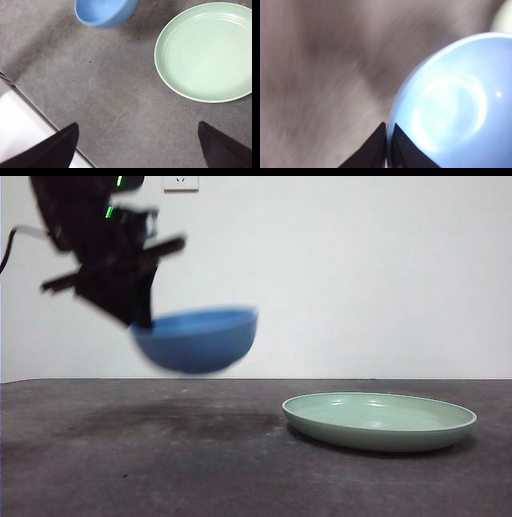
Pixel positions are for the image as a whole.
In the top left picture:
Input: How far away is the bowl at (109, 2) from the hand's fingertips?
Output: 0.362 m
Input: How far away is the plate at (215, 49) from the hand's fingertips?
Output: 0.287 m
